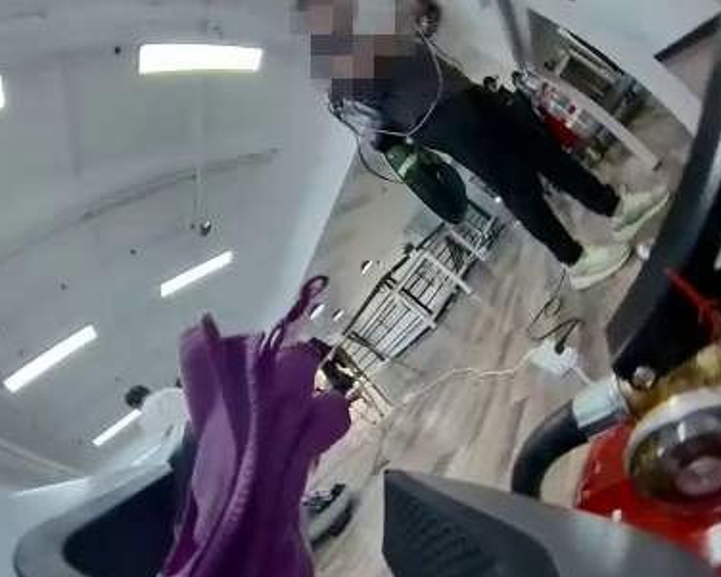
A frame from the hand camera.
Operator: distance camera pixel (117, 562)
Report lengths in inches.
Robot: About 1.6 in from the camera.
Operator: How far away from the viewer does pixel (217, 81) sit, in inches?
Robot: Close to 100.4 in.
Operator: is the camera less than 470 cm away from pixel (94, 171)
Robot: Yes
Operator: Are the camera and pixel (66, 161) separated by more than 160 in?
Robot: No
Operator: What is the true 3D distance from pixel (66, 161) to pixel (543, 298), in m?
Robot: The distance is about 3.591 m.
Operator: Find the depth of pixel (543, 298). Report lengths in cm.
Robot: Close to 140.5 cm.
